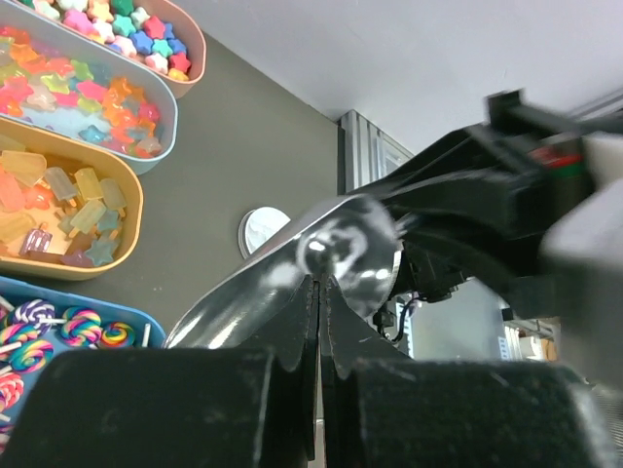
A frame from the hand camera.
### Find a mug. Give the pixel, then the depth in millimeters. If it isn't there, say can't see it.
can't see it

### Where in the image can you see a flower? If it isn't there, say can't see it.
can't see it

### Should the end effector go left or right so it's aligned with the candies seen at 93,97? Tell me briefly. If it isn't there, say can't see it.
Left, that's it.

